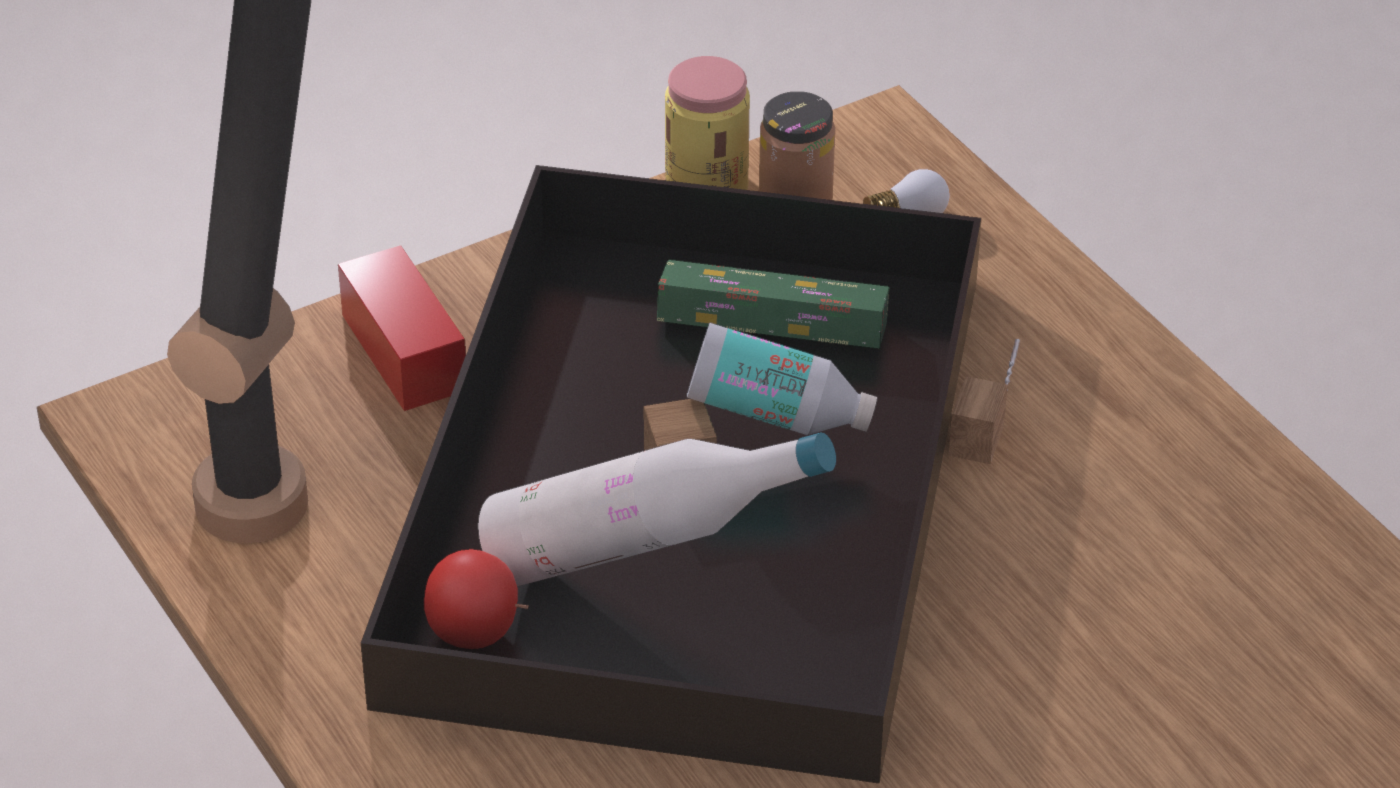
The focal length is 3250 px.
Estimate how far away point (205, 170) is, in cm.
402.2
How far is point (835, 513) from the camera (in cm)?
266.8
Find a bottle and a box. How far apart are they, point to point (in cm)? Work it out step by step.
Bottle: at (775, 384), depth ≈ 265.3 cm
Box: at (401, 326), depth ≈ 275.5 cm
Gap across the image ≈ 31.9 cm
Depth gap = 275.5 - 265.3 = 10.2 cm
Distance = √(gap across the image² + depth gap²) = √(31.9² + 10.2²) = 33.5 cm
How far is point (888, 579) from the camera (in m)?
2.61
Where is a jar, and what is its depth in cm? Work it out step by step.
Pixel: (707, 123)
Edge pixels: (707, 56), (707, 184)
Size in the image = 184 - 56 = 128 px
Real size ≈ 11.5 cm
Depth = focal length × real size / size in the image = 3250 × 11.5 / 128 = 292.0 cm
